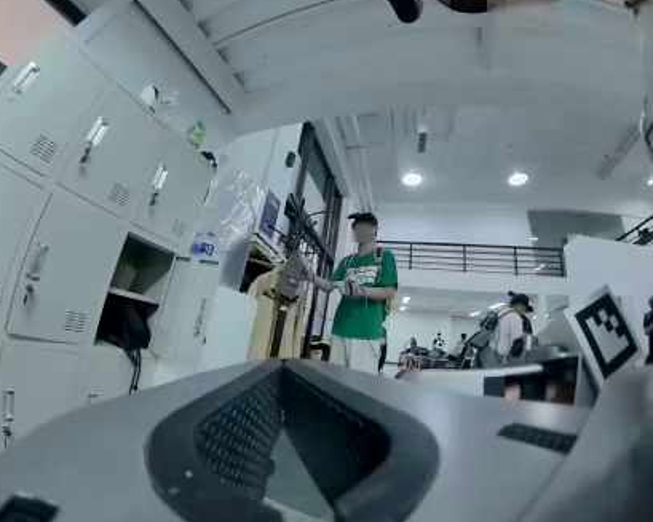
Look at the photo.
How far off is pixel (256, 414) from whoever took this picture? Answer in a sentence.
The camera is 0.08 meters from pixel (256, 414).
At what distance from the camera does the green shirt appear? Tell me briefly.
Somewhere near 1.68 meters.
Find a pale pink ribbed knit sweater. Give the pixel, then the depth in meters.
No pale pink ribbed knit sweater in view, so I can't say.
Depth of pixel (334, 69) from the viewer? Tell me briefly.
1.44 meters, roughly.
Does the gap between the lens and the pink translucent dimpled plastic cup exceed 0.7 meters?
No pink translucent dimpled plastic cup in view, so I can't say.
